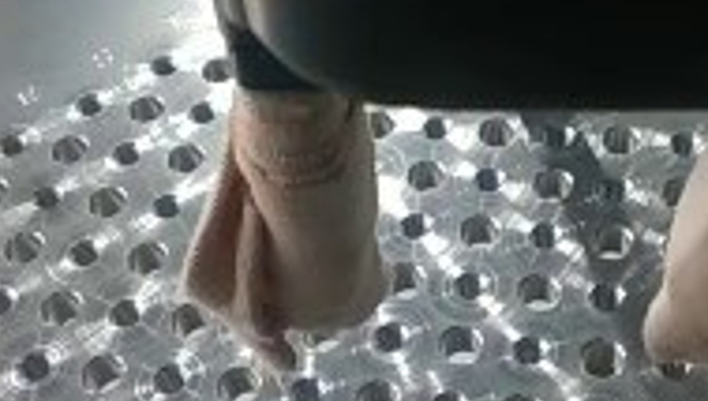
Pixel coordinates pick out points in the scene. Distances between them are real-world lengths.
Between point (114, 178) and point (511, 148), the distance is 9.1 cm.
Between point (436, 350) and point (533, 342), the distance is 2.0 cm.
Between point (638, 129) and point (99, 91), the distance is 13.1 cm.
From the lens, point (533, 342) is about 22.5 cm away.
Of point (436, 350) and point (114, 178), the one nearer the lens is point (436, 350).
Point (638, 129) lies at roughly 25.4 cm from the camera.
